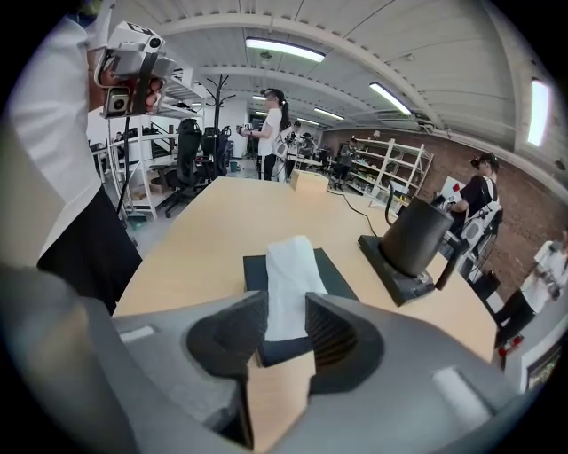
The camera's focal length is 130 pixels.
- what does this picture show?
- a fisheye view from a gripper over a light wooden table with a black kettle and a white tissue on a dark flat item, in a workshop-like room with several people.
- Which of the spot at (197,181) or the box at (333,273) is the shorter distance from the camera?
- The box at (333,273)
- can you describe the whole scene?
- a gripper's dark jaws point at a pale wood table holding a white tissue on something dark and flat, a black kettle on its base, and a small light-coloured box. people are standing around the big room behind it, a few of them wearing caps or something on their heads. there are white shelves, a brick wall on the right and bright strip lights on the ceiling.
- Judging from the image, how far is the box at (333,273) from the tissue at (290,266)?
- ~6.2 cm
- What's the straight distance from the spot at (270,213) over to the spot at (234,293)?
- ~26.2 cm
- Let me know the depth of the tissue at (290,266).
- ~12.4 cm
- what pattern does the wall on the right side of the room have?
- it has a brownish brick pattern.
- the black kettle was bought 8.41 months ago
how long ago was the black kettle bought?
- 8.41 months ago
